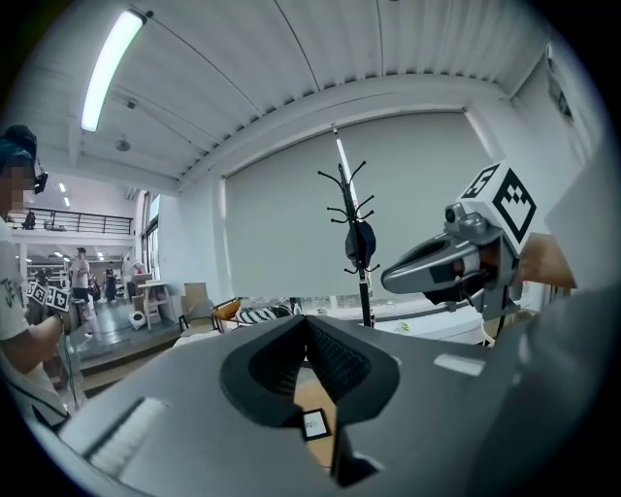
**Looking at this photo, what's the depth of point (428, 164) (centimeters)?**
115.0 centimeters

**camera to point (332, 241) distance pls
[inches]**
57.7 inches

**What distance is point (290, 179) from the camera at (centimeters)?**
163.2 centimeters

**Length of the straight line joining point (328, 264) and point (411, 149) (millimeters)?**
1549 millimeters

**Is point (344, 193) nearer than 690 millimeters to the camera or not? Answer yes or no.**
No

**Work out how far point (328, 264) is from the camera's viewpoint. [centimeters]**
147.3 centimeters

